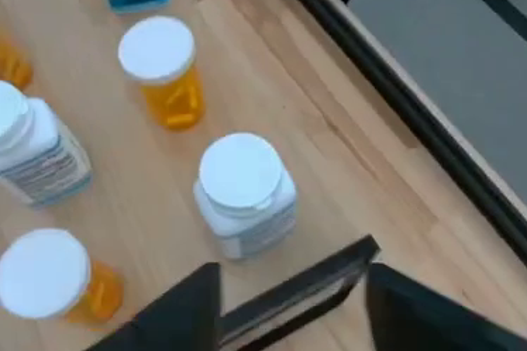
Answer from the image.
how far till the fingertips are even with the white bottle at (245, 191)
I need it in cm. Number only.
10.8

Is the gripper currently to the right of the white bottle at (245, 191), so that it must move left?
Yes.

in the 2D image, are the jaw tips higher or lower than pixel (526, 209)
Lower.

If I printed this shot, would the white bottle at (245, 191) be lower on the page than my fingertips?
No.

